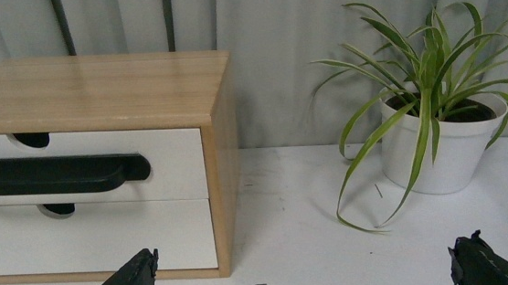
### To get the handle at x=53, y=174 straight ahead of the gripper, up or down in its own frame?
It's down.

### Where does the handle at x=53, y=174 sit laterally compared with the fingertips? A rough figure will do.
Roughly 8 in to the left.

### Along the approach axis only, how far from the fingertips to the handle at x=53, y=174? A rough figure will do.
It's 8 in.

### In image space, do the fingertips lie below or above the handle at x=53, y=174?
The fingertips appear below the handle at x=53, y=174 in the 2D image.

